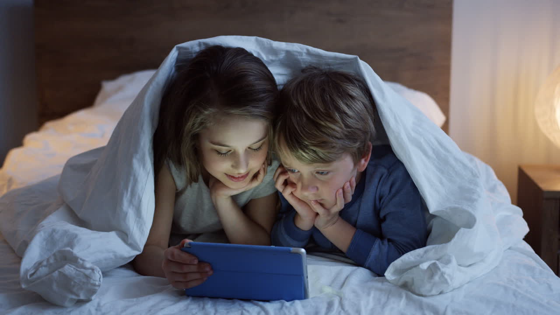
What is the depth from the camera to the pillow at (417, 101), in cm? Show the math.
Edge pixels: (386, 81), (442, 127)
Physical size parallel to the image plane: about 27.1 cm
Apparent size = sqrt((442 - 386)^2 + (127 - 81)^2) = 72 px
Focal length: about 470 px
Depth = focal length * physical size / apparent size = 470 * 27.1 / 72 = 176.9 cm
